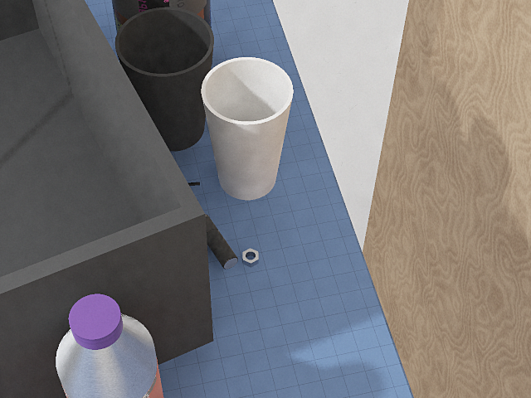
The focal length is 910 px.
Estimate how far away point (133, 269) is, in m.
0.577
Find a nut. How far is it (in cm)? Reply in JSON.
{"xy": [250, 253], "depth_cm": 74.8}
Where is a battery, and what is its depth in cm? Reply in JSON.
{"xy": [219, 245], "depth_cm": 74.0}
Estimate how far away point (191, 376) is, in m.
0.687
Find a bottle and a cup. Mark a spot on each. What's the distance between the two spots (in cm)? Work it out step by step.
Bottle: pixel (107, 353), depth: about 53.7 cm
Cup: pixel (241, 141), depth: about 70.9 cm
Gap in the image plane: about 15.6 cm
Depth gap = 70.9 - 53.7 = 17.2 cm
Straight-line distance = sqrt(gap in the image plane^2 + depth gap^2) = sqrt(15.6^2 + 17.2^2) = 23.2 cm
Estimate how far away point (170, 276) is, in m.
0.604
